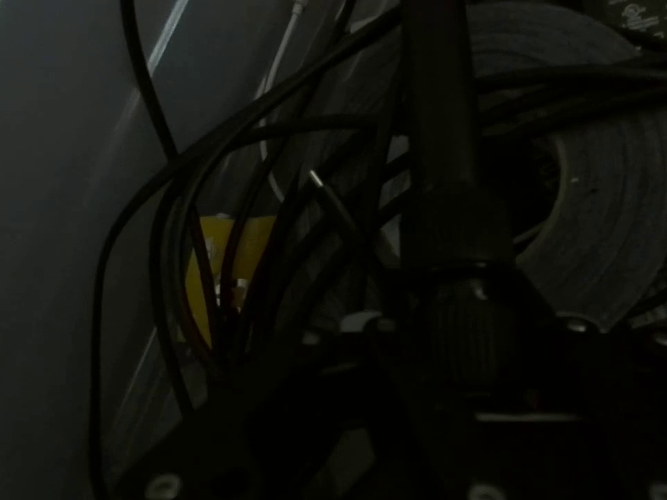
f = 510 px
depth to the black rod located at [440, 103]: 167 millimeters
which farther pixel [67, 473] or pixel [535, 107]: Pixel [67, 473]
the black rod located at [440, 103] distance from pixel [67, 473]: 262 millimeters
